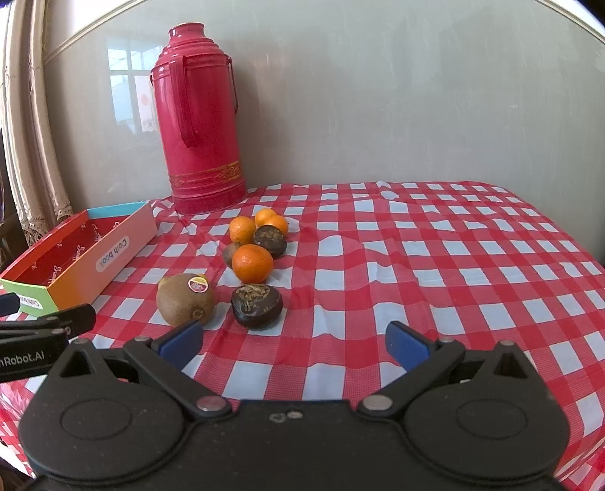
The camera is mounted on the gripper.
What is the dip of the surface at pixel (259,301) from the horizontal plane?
22°
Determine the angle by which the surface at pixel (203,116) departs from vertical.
3°
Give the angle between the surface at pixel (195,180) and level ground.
86°
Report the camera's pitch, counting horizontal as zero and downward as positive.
29°
